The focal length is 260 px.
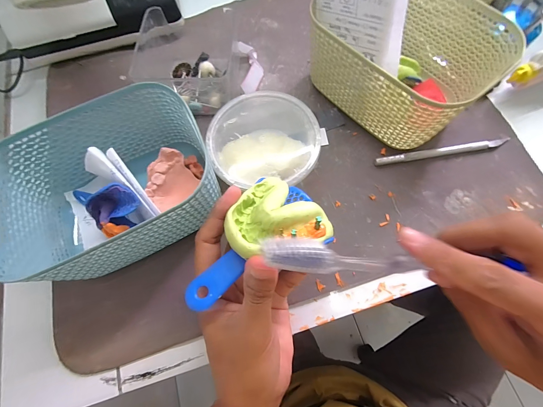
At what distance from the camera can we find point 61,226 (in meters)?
0.254

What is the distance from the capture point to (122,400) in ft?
2.032

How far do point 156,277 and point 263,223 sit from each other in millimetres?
139

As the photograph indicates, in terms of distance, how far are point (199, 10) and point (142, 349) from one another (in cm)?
41.8

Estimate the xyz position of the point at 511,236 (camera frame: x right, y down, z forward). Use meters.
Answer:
(0.124, 0.017, 0.136)

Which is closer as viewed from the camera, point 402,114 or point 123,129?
point 402,114

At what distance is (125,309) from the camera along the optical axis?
0.240 meters

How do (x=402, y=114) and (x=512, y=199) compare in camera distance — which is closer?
(x=402, y=114)

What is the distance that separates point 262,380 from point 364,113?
0.242 metres

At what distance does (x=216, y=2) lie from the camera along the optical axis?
368 millimetres

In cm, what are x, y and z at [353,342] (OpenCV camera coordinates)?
(28.2, 48.0, 90.7)

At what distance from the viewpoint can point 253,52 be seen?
31.6 cm

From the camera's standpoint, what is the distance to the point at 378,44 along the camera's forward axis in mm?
222

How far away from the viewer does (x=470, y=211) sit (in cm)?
25.2

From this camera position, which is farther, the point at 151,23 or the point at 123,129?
the point at 151,23

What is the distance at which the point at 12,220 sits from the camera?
215 mm

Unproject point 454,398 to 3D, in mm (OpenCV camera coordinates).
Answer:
(302, 321, 432)

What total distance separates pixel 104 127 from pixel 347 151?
0.772 ft

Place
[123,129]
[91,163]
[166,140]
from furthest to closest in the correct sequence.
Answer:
[166,140] > [123,129] > [91,163]

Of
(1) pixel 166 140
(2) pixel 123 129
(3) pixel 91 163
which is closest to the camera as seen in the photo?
(3) pixel 91 163

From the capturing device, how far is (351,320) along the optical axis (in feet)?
3.025

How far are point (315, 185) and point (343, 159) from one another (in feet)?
0.138

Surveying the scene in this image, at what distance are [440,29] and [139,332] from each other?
1.330 feet
